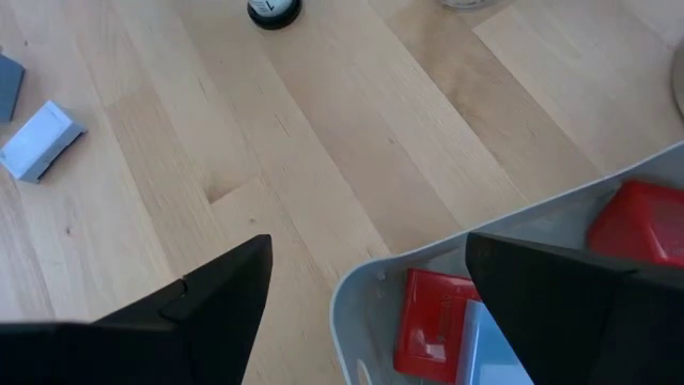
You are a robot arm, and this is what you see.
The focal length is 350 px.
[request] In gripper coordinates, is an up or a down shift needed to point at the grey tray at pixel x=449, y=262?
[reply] Down
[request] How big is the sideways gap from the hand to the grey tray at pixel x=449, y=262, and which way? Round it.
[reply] Right 6 cm
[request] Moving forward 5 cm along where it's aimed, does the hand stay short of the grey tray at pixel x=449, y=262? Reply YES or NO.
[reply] YES
